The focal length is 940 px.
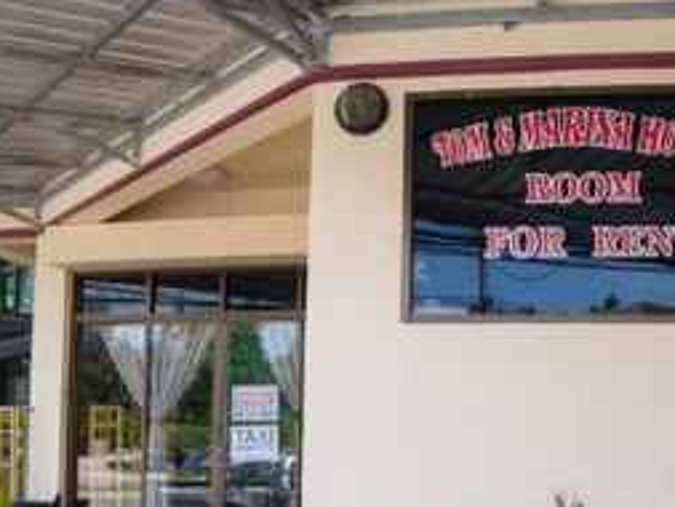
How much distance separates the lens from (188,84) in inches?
227

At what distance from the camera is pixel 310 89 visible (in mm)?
4791

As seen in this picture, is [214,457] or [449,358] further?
[214,457]

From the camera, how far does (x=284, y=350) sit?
7.11 m

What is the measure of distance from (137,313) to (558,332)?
432cm

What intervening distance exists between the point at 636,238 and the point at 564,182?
0.43 meters

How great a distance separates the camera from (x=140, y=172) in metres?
6.69

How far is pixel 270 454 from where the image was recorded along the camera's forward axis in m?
7.06

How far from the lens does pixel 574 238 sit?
4291 millimetres

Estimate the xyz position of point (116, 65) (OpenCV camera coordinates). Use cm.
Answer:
(-114, -98, 526)

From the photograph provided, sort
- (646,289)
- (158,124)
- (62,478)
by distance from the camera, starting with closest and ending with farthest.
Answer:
(646,289) < (158,124) < (62,478)

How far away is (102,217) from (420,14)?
3.89 meters

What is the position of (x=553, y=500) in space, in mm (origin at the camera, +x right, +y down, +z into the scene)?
(984, 1121, 4096)

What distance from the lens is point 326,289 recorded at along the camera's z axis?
4480 millimetres

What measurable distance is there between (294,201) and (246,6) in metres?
2.97

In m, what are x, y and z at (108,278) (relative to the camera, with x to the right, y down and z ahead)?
(-1.81, 0.22, 7.84)

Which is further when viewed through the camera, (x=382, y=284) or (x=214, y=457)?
(x=214, y=457)

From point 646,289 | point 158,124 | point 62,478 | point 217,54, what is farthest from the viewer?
point 62,478

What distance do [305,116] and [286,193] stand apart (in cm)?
203

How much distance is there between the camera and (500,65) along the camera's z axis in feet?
14.6

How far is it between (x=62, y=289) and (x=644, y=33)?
17.1ft

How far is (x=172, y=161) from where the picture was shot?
6.39 metres

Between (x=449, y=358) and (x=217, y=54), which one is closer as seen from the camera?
(x=449, y=358)
